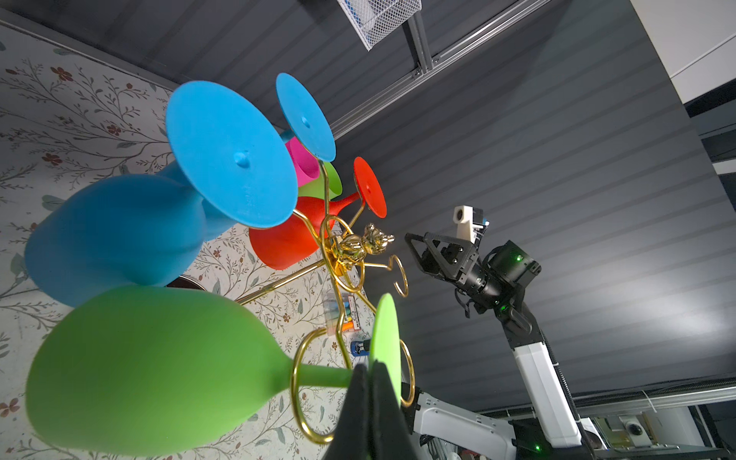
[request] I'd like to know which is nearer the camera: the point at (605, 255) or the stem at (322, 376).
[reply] The stem at (322, 376)
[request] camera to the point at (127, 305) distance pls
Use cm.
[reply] 12.7 cm
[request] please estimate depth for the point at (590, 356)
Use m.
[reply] 0.711 m
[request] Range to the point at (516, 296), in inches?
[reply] 18.7 in
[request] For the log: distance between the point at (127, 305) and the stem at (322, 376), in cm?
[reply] 10.2 cm
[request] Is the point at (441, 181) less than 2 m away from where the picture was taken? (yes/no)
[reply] Yes
